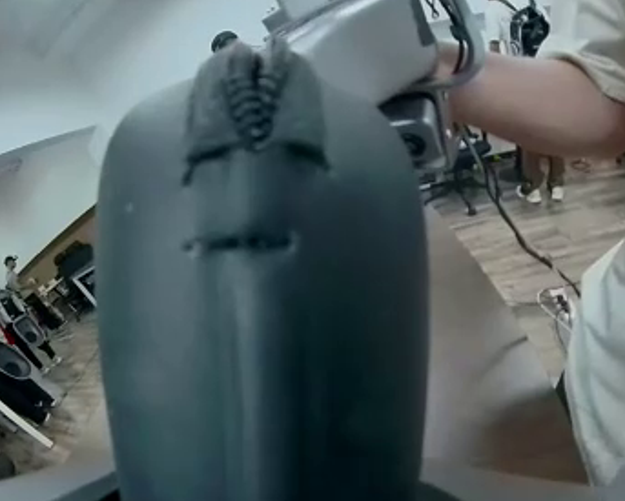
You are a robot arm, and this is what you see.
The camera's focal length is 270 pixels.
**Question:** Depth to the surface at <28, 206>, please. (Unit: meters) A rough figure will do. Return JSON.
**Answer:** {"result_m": 3.1}

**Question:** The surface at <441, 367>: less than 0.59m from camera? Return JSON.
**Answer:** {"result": true}

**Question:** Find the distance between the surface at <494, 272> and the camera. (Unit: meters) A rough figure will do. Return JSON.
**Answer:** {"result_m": 1.5}

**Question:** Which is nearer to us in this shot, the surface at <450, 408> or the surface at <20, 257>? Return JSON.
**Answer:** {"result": "surface at <450, 408>"}

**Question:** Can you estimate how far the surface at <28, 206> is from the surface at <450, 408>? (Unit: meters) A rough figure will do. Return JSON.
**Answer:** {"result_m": 5.6}

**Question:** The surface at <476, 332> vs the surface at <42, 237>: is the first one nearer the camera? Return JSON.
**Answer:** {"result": true}

